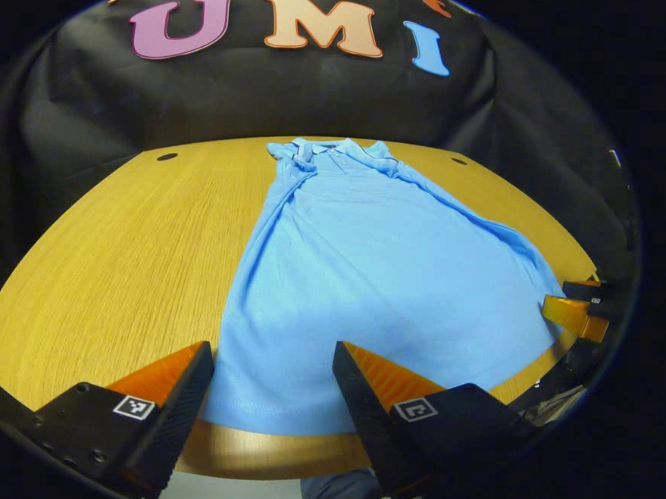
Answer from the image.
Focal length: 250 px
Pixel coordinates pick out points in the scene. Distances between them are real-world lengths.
Pixel (x=196, y=376) is how far from pixel (x=431, y=389)? Tell me briefly.
Answer:
They're about 11.9 cm apart.
How far back from the lens is pixel (x=431, y=389)? Tell me briefly.
Answer:
It's roughly 9.0 cm from the lens.
Checking: how far is pixel (x=411, y=260) from pixel (x=422, y=149)? Tell me briefly.
Answer:
59.9 cm
ok so pixel (x=196, y=376) and pixel (x=229, y=206), which one is further away from the camera in this shot
Tell me briefly.
Answer:
Pixel (x=229, y=206) is more distant.
From the camera's point of view, is pixel (x=442, y=379) more than 9 cm away?
Answer:
Yes
how far is pixel (x=229, y=206) from pixel (x=442, y=379) in real life
Tell me briefly.
Answer:
approx 29.9 cm
How far does pixel (x=411, y=260) lie from the point of view of this shot? Tell me briefly.
Answer:
22.9 cm, roughly.
